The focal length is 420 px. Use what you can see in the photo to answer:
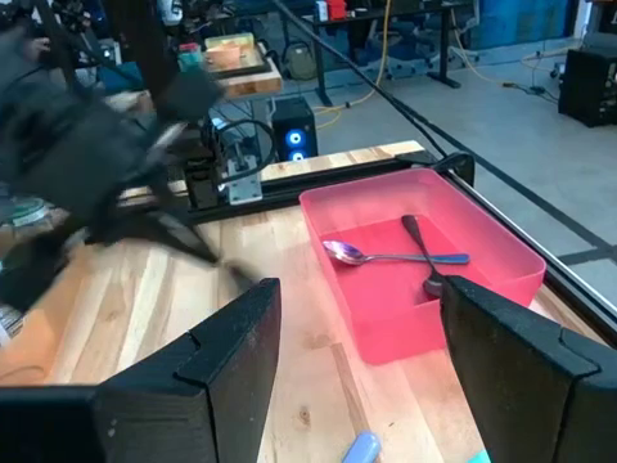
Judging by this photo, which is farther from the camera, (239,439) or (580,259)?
(580,259)

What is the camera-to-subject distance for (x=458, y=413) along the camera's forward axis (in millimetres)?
331

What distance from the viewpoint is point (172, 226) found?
28.8cm

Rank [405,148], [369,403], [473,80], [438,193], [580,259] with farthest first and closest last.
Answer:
[473,80] > [580,259] > [405,148] > [438,193] > [369,403]

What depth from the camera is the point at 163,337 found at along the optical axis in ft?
1.497

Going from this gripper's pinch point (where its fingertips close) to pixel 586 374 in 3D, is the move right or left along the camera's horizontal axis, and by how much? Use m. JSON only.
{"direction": "right", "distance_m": 0.024}

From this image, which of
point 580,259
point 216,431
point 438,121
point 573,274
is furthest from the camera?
point 438,121

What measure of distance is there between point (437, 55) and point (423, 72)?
0.773ft

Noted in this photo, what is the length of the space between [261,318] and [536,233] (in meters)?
2.149

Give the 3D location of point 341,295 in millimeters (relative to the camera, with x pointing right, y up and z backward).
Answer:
(33, -62, -412)

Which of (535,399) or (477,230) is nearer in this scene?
(535,399)

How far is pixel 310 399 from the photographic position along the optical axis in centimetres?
36.5

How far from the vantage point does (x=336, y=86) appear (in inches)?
181.04

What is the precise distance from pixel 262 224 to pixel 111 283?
0.217 metres

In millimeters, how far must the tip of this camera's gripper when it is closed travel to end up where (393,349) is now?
282

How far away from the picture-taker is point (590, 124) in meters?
3.013

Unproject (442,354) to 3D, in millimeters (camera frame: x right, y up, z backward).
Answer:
(125, -114, -383)

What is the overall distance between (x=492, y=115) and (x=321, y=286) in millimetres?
3503

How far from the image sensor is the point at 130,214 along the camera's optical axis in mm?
273

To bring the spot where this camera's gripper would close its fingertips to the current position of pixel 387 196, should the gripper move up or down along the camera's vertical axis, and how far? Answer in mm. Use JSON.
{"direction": "up", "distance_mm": 68}

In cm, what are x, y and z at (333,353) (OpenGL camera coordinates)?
(2.5, -11.7, -40.5)

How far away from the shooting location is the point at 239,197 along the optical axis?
0.671 metres

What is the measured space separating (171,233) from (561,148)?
308.1 cm

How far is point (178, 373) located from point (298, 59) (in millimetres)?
4699

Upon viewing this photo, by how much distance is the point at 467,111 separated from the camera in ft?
11.807

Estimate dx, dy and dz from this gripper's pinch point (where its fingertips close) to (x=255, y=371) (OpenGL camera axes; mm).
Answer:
(-27, -8, 28)

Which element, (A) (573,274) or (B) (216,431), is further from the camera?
(A) (573,274)
